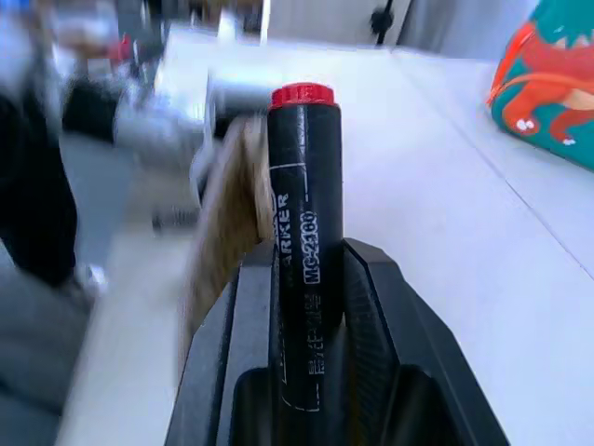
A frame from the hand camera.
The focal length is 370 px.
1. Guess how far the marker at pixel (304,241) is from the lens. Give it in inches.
Roughly 3.6 in from the viewpoint.
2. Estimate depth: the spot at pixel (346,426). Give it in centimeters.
Maybe 9.6 cm.
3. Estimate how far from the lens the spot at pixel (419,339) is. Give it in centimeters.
Depth: 6.3 cm.
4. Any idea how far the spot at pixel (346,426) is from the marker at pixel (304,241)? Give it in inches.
I get 2.0 in.
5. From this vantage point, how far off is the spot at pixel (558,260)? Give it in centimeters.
The depth is 33.6 cm.
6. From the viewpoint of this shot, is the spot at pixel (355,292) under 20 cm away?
yes
